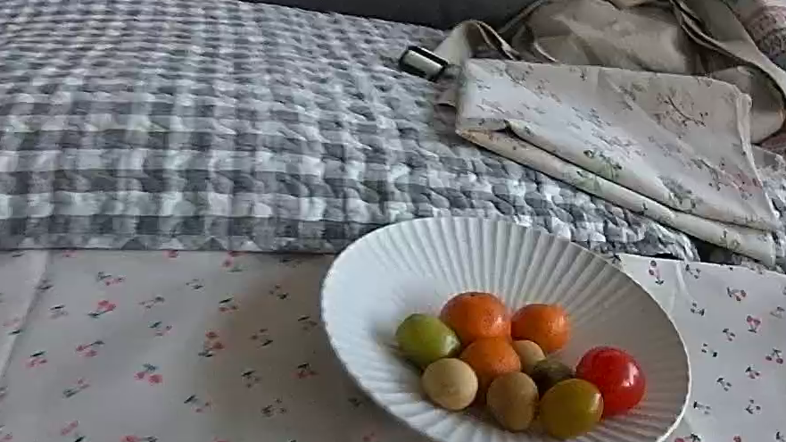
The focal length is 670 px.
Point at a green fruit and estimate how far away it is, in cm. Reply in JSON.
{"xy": [571, 406], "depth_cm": 30.7}
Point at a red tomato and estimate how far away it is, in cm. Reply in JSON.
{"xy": [611, 370], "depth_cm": 32.0}
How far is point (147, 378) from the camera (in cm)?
34.0
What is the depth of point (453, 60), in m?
0.714
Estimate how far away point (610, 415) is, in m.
0.323
